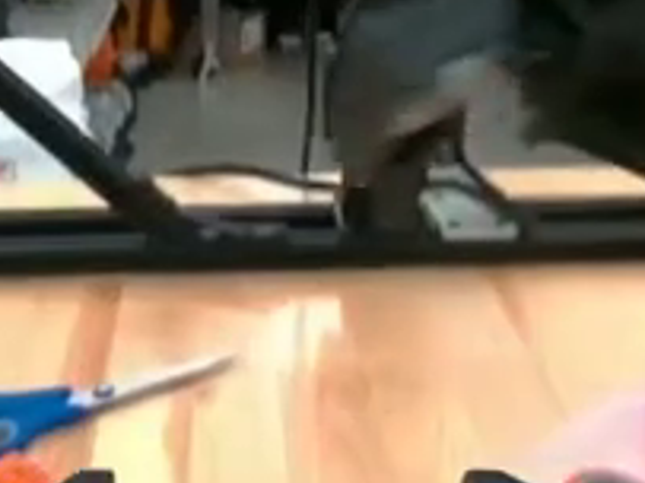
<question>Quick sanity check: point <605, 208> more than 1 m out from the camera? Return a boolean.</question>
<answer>false</answer>
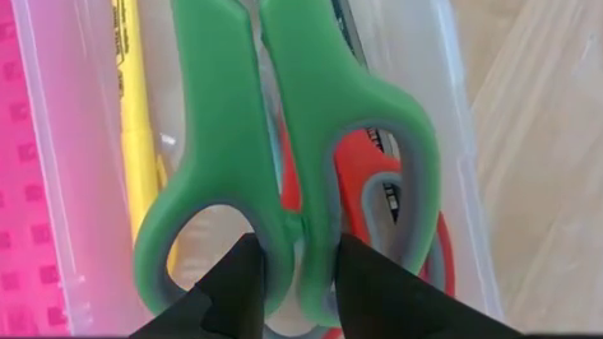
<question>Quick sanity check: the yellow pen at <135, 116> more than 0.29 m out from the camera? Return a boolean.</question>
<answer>false</answer>
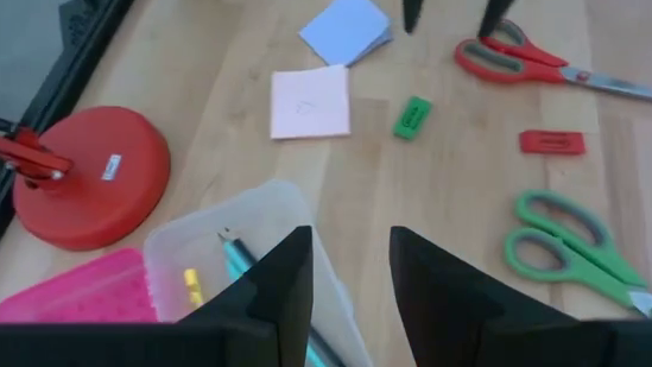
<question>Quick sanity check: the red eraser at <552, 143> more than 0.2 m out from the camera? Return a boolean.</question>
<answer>true</answer>
